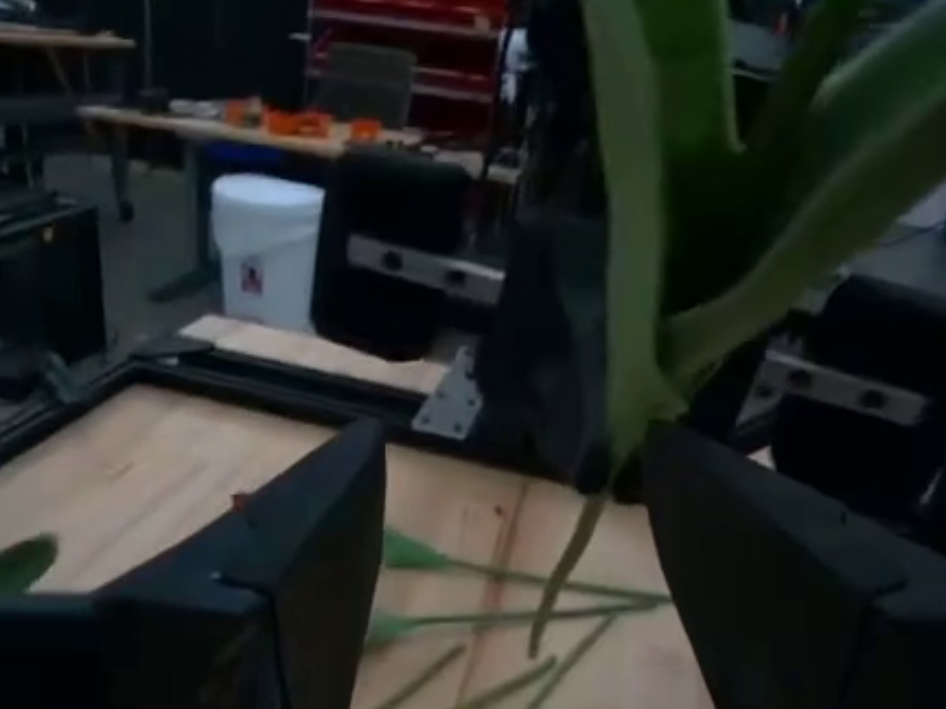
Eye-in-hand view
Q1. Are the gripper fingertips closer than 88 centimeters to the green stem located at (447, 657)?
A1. yep

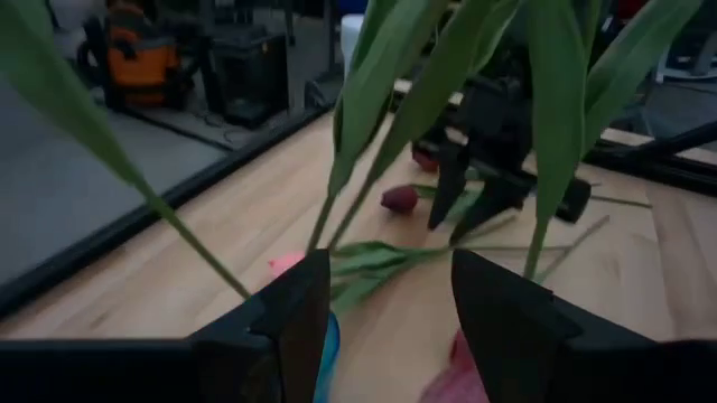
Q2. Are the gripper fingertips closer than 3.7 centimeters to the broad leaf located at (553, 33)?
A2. nope

